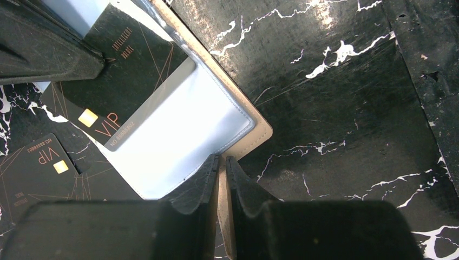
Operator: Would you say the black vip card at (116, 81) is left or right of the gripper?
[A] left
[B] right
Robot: A
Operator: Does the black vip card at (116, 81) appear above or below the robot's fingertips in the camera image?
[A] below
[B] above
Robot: B
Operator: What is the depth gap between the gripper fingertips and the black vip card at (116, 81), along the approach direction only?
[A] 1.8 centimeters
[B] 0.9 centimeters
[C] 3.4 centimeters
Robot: C
